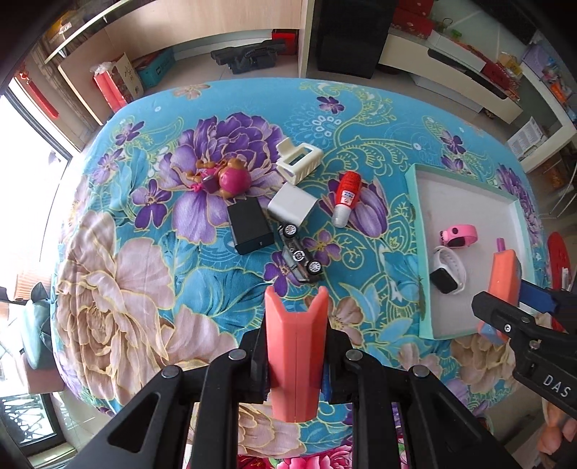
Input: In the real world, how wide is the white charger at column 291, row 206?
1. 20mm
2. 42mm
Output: 2
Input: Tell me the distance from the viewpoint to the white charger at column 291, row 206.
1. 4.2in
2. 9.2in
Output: 2
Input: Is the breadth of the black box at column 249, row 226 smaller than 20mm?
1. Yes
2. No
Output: 2
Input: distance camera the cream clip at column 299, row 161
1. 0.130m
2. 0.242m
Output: 2
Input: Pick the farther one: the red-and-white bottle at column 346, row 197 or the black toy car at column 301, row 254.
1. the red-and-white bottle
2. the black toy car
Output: 1
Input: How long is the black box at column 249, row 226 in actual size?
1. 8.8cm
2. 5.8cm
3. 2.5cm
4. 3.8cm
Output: 2
